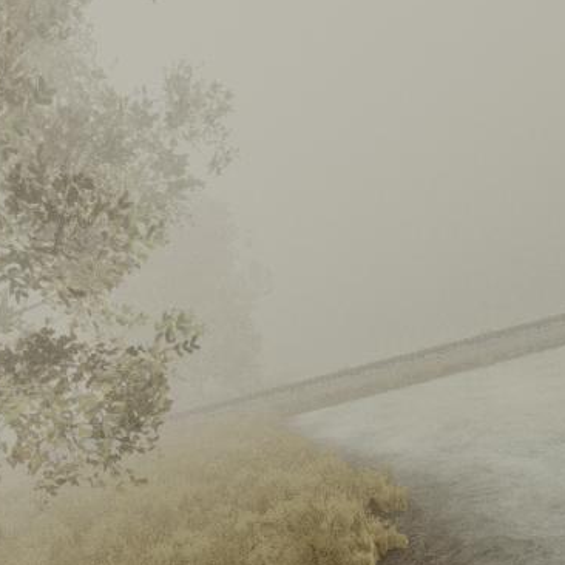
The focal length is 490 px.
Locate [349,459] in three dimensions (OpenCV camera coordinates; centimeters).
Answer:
(144, 399, 1105)

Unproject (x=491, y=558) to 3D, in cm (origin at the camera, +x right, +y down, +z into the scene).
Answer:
(226, 305, 556)

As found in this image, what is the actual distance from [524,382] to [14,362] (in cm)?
1594

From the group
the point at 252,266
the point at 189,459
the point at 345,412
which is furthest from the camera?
the point at 252,266

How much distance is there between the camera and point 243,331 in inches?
1299

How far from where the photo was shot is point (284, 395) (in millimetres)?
22093

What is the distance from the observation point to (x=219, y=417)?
2091 cm

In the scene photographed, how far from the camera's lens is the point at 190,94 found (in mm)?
11637

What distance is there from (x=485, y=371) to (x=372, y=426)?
27.7 ft

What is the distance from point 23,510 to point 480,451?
1059 centimetres

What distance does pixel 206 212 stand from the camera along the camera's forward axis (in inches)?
1290

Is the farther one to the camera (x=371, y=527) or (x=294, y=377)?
(x=294, y=377)

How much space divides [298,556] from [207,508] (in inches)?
135

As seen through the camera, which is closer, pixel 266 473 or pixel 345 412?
pixel 266 473

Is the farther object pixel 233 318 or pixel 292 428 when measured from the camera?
pixel 233 318

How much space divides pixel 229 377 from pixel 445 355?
44.1 ft

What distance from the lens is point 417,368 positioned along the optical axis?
22167mm

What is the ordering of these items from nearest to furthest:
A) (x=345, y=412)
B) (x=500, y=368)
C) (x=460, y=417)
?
(x=460, y=417), (x=345, y=412), (x=500, y=368)

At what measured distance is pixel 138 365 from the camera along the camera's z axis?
23.7 feet

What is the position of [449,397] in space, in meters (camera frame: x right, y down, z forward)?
(5.41, 3.93, 17.21)

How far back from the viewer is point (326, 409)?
1980 centimetres

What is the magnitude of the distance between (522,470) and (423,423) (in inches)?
208

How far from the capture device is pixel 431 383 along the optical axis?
68.0ft
